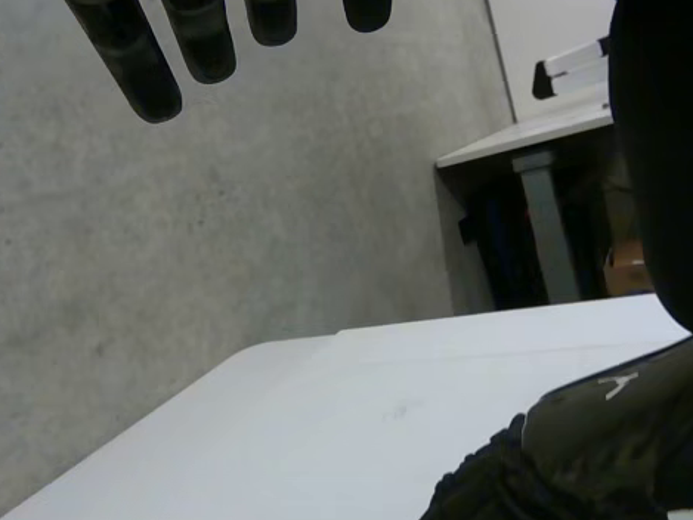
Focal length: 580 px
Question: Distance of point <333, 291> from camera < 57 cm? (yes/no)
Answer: no

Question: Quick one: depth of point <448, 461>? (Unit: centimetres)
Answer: 44.3 cm

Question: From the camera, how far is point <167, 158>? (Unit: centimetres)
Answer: 87.0 cm

